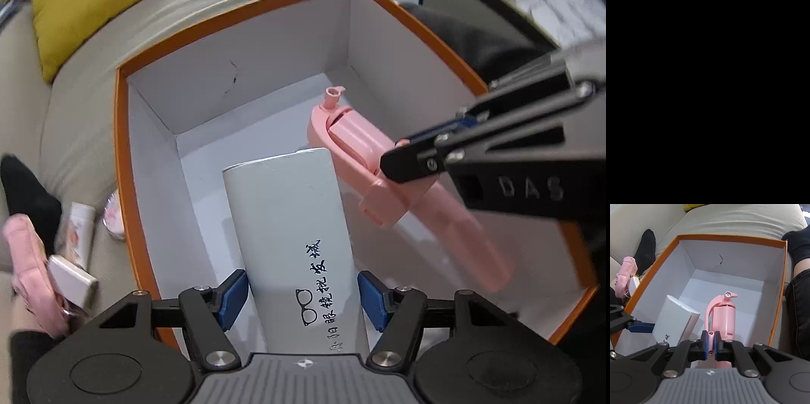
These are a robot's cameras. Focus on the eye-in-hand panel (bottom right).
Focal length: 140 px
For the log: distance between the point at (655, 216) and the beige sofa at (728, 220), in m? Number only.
0.371
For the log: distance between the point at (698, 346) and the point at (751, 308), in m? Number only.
0.177
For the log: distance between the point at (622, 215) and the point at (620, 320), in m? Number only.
0.565
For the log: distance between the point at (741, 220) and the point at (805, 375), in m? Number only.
0.488
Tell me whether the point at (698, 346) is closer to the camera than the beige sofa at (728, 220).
yes
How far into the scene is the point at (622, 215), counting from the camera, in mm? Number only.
419
